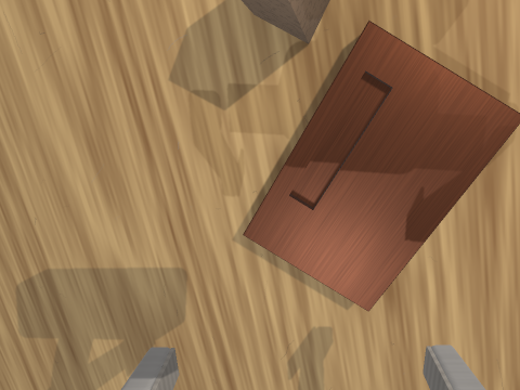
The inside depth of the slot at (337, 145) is 5 mm.
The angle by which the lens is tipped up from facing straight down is 20 degrees.
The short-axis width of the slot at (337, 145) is 14 mm.
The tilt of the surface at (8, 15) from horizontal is 0 degrees.
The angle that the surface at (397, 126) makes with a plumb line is 90 degrees.
